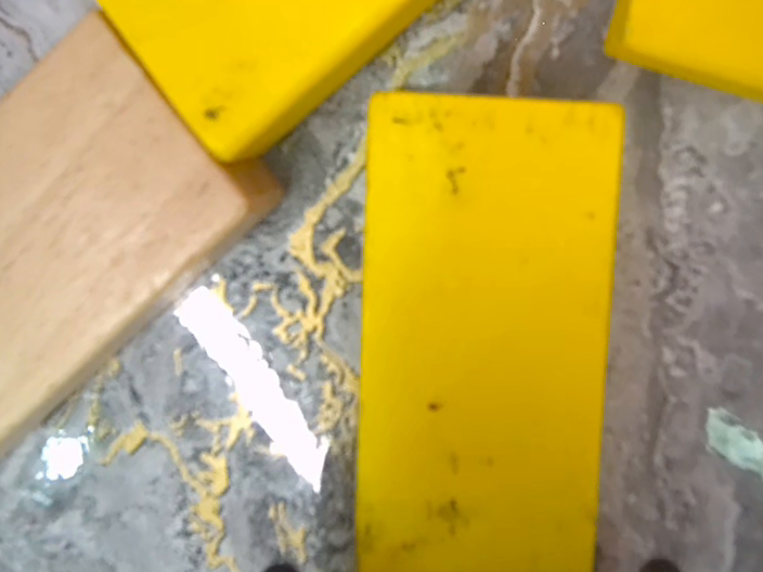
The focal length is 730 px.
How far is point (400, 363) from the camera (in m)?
0.09
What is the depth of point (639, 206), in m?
0.10
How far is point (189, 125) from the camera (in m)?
0.09
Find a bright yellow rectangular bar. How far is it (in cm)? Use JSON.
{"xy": [493, 179], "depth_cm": 8.5}
